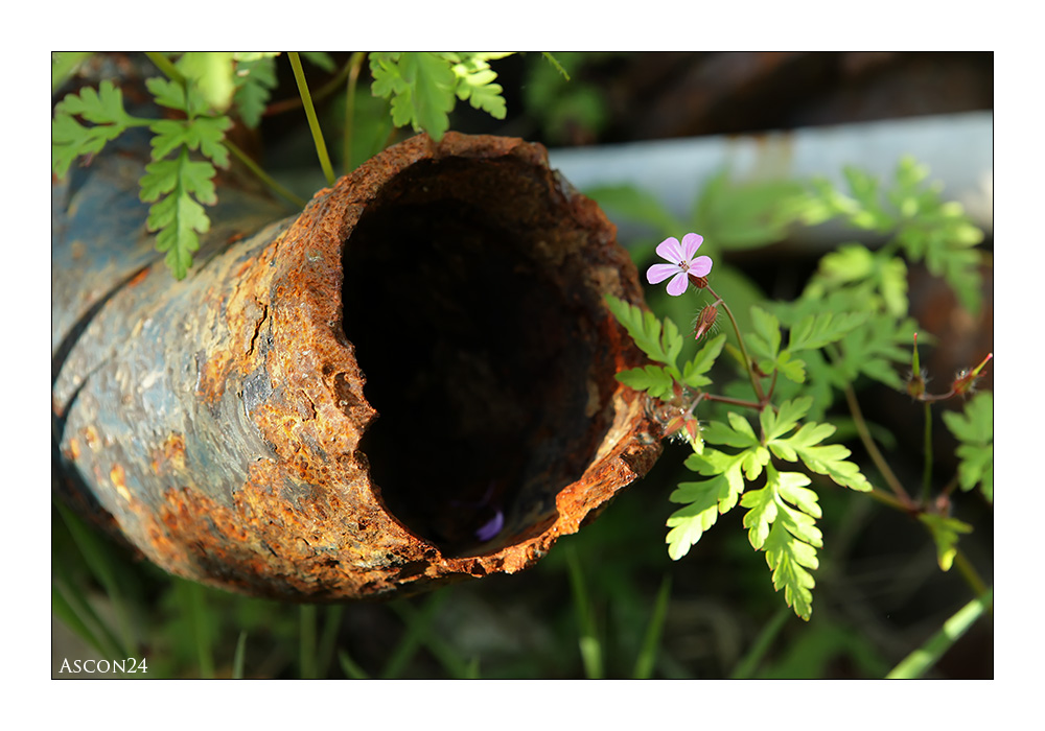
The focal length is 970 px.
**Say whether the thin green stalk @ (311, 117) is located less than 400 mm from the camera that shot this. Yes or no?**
yes

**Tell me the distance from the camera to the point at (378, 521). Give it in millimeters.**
Approximately 170 mm.

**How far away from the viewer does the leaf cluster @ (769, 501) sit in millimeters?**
Around 188 mm.

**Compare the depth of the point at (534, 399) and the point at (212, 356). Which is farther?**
The point at (534, 399), by depth.

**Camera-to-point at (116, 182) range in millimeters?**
About 234 mm from the camera.

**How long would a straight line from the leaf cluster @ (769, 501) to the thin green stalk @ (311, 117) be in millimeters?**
Looks like 125 mm.

